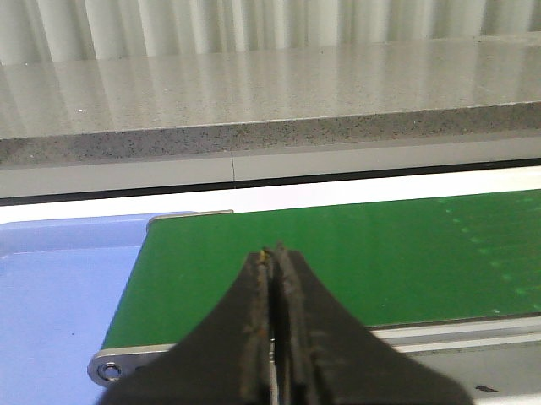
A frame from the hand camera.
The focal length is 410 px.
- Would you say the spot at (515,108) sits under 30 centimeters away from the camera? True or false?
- False
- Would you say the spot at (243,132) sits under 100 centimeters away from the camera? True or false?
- True
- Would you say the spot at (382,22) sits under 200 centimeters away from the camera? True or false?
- True
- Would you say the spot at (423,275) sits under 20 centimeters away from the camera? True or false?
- False
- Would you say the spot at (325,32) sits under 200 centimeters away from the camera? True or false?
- True
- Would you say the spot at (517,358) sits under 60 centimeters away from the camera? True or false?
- True
